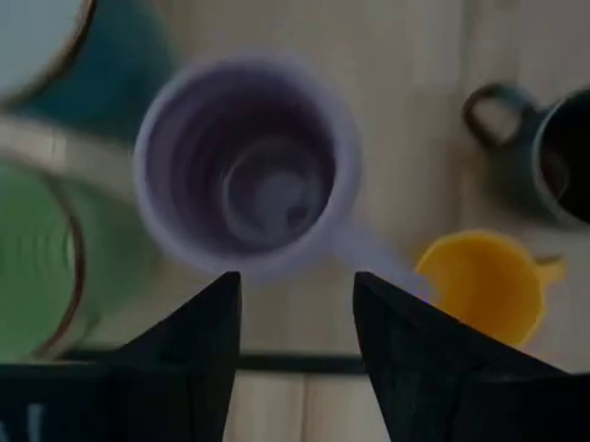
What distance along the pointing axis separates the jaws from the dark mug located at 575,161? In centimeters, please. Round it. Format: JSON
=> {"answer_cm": 23}
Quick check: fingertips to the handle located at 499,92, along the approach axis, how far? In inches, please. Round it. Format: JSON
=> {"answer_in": 8}
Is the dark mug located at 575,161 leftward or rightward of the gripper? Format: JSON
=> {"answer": "right"}
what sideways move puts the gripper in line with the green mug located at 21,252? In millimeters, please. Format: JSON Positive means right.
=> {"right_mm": -113}
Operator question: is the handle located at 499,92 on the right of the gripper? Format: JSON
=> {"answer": true}
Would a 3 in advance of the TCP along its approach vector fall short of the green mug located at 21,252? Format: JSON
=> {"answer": false}
